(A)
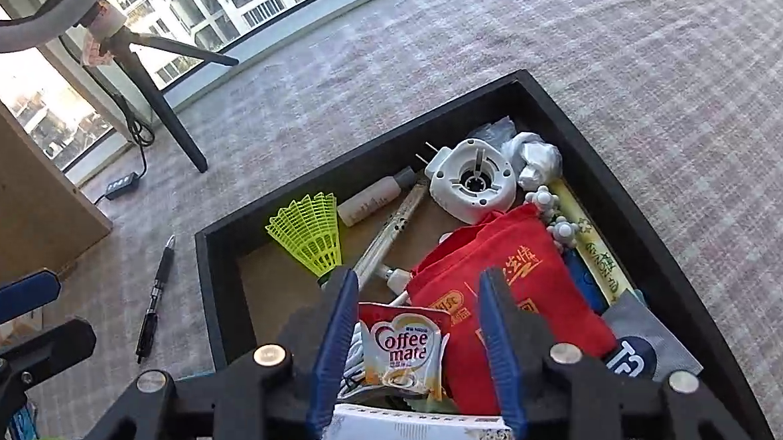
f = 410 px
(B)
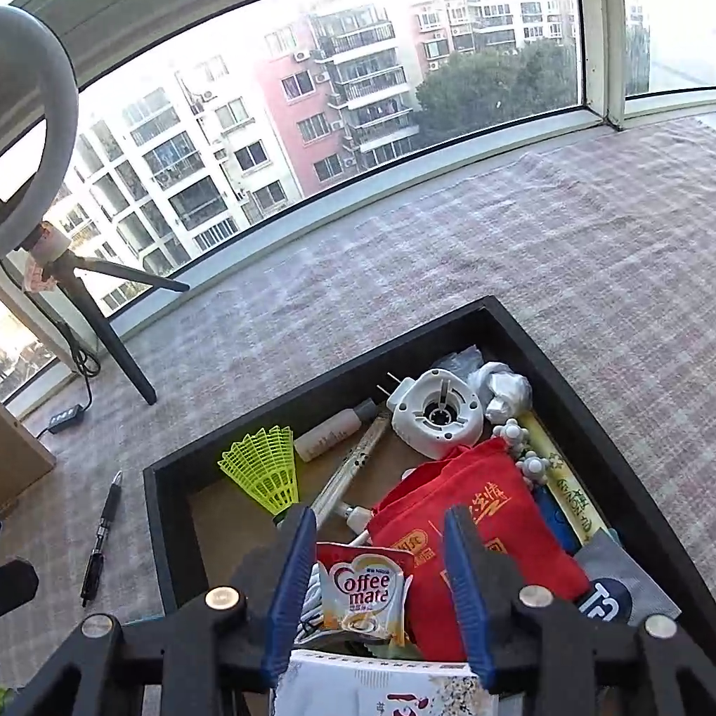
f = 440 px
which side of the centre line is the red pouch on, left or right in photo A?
right
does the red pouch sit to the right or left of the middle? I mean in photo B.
right
